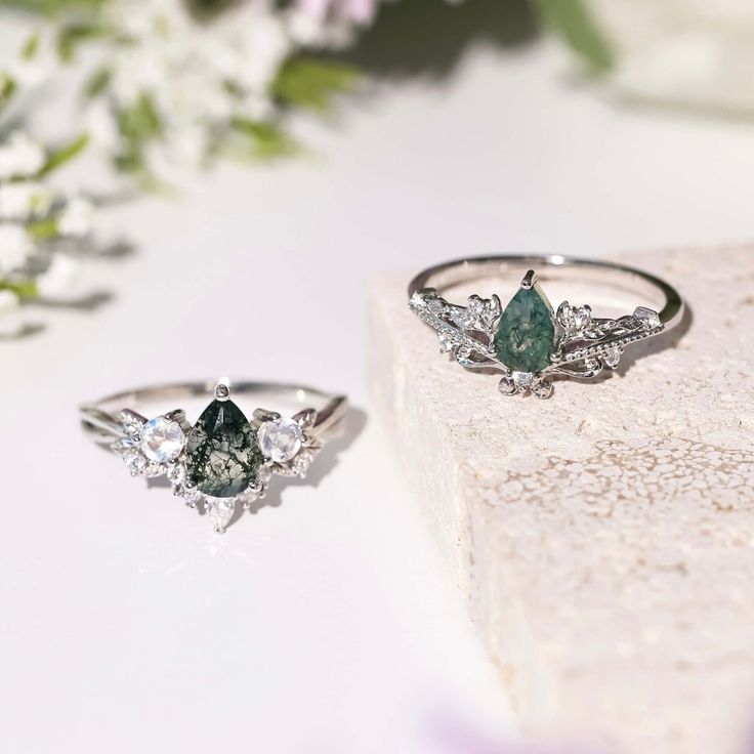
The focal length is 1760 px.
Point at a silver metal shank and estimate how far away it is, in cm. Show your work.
Pixel: (179, 392)
Edge pixels: (79, 409), (347, 401)
Size in the image = √((347 − 79)² + (409 − 401)²) = 268 px
Real size ≈ 2.1 cm
Distance = focal length × real size ÷ size in the image = 1760 × 2.1 ÷ 268 = 13.8 cm
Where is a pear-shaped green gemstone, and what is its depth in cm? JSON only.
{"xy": [222, 451], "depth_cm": 12.4}
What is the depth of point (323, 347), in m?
0.15
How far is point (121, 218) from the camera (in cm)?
17.4
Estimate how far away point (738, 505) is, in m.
0.11
